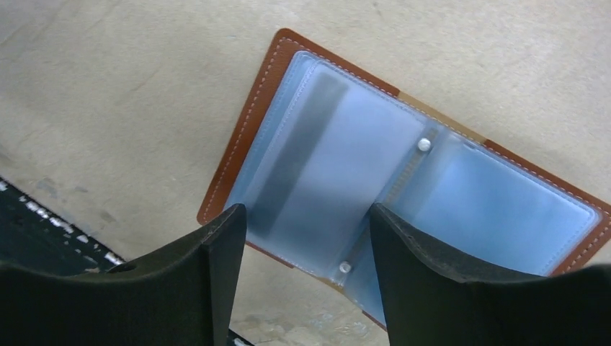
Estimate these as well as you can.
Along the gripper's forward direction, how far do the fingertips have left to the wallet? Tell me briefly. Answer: Around 0.018 m to go.
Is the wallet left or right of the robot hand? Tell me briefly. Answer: Right, no doubt.
